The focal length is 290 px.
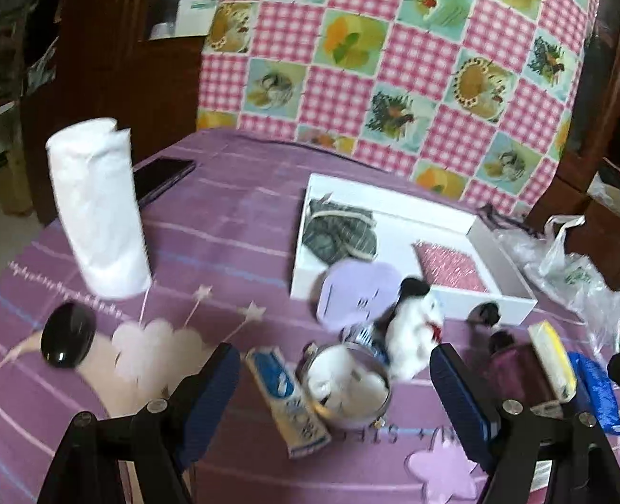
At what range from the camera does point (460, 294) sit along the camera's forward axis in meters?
0.240

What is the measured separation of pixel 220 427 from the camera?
15.2 cm

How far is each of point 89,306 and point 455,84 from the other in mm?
602

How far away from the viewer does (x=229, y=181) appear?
1.355 ft

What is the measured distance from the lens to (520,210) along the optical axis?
1.718 feet

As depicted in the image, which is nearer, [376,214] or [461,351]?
[461,351]

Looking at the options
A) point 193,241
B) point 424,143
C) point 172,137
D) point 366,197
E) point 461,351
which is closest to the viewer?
point 461,351

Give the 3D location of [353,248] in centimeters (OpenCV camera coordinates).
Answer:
(3.7, -0.3, 24.8)

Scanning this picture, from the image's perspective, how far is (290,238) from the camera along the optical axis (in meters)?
0.323

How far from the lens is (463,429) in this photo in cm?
6.9

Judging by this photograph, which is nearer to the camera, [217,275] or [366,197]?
[217,275]

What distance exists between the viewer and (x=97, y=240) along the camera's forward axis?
0.176 m

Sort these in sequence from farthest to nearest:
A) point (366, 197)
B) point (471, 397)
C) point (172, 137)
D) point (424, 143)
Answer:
point (172, 137) > point (424, 143) > point (366, 197) > point (471, 397)

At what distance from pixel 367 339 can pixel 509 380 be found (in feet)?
0.389

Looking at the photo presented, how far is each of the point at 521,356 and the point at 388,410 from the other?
0.375ft

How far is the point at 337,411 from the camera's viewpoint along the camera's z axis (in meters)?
0.158

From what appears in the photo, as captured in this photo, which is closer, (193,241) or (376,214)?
(193,241)

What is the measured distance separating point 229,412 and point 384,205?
33.3 centimetres

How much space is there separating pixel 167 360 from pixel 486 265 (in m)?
0.394

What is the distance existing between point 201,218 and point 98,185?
0.170 metres

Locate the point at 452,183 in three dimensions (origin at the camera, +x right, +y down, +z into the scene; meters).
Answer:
(0.289, -0.145, 0.537)

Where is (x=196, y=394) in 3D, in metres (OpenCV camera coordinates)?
(-0.036, 0.043, 0.077)

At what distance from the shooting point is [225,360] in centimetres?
9.8
